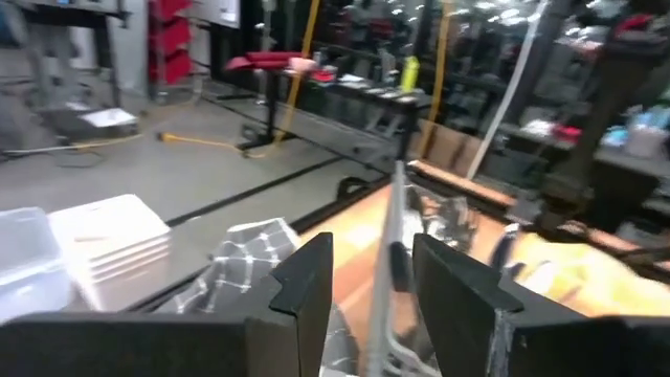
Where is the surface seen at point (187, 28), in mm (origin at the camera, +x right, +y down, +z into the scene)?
(-1769, -1921, 3956)

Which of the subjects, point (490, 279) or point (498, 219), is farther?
point (498, 219)

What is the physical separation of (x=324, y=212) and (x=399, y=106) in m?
1.780

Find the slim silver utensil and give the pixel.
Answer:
[385, 298]

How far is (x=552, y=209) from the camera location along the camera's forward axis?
28.62 inches

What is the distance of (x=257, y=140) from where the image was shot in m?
3.587

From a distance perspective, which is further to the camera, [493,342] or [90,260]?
[90,260]

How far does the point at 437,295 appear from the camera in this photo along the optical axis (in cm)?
8.4

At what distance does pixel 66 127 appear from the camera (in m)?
2.768

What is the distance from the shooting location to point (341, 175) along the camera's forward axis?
3120 millimetres

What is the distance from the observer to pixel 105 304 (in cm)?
129.0

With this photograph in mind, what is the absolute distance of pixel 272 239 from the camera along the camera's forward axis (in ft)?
1.484

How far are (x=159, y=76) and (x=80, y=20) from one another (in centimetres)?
132.7

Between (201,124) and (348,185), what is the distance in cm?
341.3

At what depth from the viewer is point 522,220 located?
759 mm

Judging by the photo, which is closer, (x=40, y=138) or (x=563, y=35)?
(x=563, y=35)

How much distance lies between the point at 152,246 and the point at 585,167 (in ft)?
4.743

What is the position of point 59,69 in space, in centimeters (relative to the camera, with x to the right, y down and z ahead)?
(-233.5, -102.4, 280.4)
